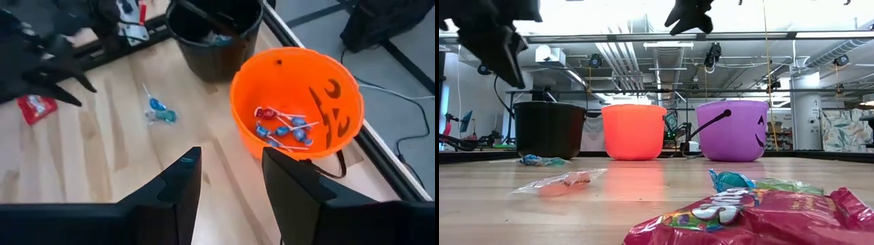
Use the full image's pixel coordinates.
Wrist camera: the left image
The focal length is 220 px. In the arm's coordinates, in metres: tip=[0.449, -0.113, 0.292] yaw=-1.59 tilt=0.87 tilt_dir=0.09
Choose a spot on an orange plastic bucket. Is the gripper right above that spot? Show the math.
Orange plastic bucket: pixel (295, 102)
Where the gripper would land: (246, 217)
Error right in the picture ≈ 0.106 m
Error up in the picture ≈ 0.200 m
Picture right, in the arm's axes = (cos(yaw), sin(yaw)) = (cos(-1.59), sin(-1.59)) = (-0.019, -1.000)
Picture up, in the arm's axes = (-sin(yaw), cos(yaw)) = (1.000, -0.019)
Move = error right * picture right + error up * picture up = 0.106 * (-0.019, -1.000) + 0.200 * (1.000, -0.019) = (0.198, -0.110) m
Goal = tip + move = (0.449, -0.113) + (0.198, -0.110) = (0.647, -0.223) m
Distance to move = sqrt(0.198^2 + (-0.110)^2) = 0.227 m
Lined up (within 0.02 m)? 0.227 >= 0.02, so no
